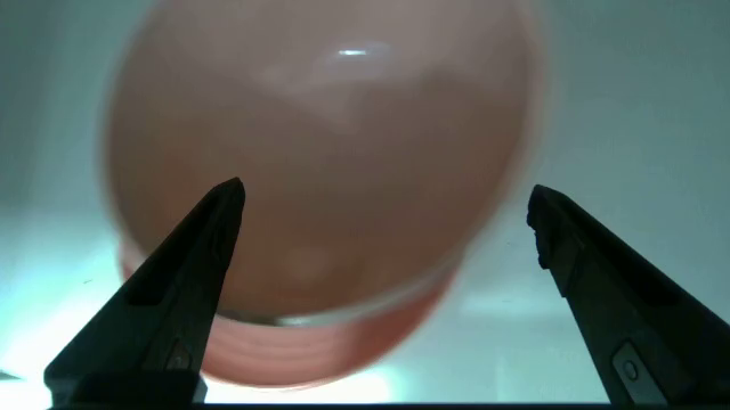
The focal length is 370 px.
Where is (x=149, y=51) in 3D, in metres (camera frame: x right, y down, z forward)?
(-0.114, -0.083, 0.196)

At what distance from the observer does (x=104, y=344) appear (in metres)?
0.065

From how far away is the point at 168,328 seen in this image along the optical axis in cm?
7.1

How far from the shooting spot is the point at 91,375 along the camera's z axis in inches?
2.38

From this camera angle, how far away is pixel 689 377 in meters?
0.064

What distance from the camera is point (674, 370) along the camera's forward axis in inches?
2.62

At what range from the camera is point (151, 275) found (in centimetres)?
7.8

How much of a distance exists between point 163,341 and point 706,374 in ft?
0.315

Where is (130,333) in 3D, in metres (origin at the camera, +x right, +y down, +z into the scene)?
(-0.042, 0.022, 0.067)

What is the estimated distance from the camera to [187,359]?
0.264ft

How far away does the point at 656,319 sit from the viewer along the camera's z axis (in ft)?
0.237

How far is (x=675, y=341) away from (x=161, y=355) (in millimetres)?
94

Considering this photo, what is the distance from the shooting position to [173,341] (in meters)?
0.075

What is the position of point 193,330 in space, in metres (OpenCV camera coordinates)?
(-0.038, 0.027, 0.084)
